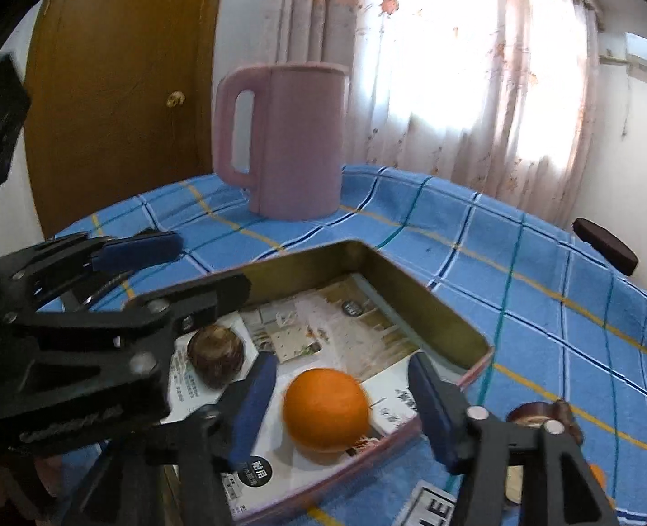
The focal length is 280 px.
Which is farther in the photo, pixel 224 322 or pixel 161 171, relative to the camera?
pixel 161 171

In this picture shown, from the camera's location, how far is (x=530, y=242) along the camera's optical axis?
286 mm

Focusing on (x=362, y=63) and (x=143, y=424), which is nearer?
(x=143, y=424)

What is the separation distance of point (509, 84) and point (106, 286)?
163.9 centimetres

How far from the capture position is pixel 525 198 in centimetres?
141.6

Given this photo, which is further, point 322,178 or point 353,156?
point 353,156

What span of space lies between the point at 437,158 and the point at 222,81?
1070 mm

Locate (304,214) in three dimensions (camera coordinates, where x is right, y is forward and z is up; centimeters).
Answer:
(-2.7, 37.3, 6.6)

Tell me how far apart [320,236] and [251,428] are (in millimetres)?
269

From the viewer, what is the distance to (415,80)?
89.8cm

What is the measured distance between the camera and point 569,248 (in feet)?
0.848

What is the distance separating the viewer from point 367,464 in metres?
0.099

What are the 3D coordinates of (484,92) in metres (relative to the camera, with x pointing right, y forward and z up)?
(0.729, 0.963, 0.823)

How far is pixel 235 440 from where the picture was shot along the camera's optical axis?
0.064m

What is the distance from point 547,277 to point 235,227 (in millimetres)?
401

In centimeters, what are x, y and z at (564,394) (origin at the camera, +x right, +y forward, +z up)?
(19.7, 14.2, -10.4)

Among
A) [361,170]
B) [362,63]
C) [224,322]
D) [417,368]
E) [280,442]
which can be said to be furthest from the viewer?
[362,63]

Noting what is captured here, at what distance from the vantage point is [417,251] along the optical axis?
0.319 m

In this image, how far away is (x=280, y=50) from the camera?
0.691 metres

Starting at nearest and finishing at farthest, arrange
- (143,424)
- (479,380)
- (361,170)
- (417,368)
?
(143,424) → (417,368) → (479,380) → (361,170)

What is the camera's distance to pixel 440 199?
1.181 feet

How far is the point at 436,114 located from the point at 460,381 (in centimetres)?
120.9

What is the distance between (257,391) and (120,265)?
0.100 m
